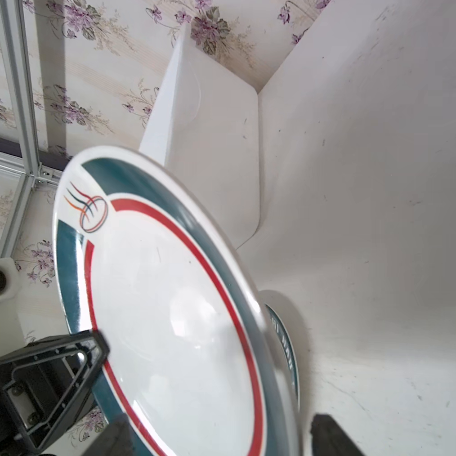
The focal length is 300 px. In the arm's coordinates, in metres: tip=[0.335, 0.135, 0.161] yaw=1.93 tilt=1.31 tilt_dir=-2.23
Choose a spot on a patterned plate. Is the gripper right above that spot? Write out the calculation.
Patterned plate: at (150, 278)
Where the gripper would land: (271, 431)
Offset right in the image ~ -0.040 m
Offset up in the image ~ 0.062 m
Image right, in the arm's axes = (cos(yaw), sin(yaw)) = (cos(1.93), sin(1.93)) = (-0.352, 0.936)
Image up, in the arm's axes = (-sin(yaw), cos(yaw)) = (-0.936, -0.352)
Move = offset right * image right + offset up * image up = -0.040 * (-0.352, 0.936) + 0.062 * (-0.936, -0.352) = (-0.044, -0.059) m
New position = tip + move = (0.335, 0.135) + (-0.044, -0.059) = (0.291, 0.076) m
Distance to move = sqrt((-0.044)**2 + (-0.059)**2) = 0.074 m
Lined up (within 0.02 m)? 0.074 >= 0.02, so no
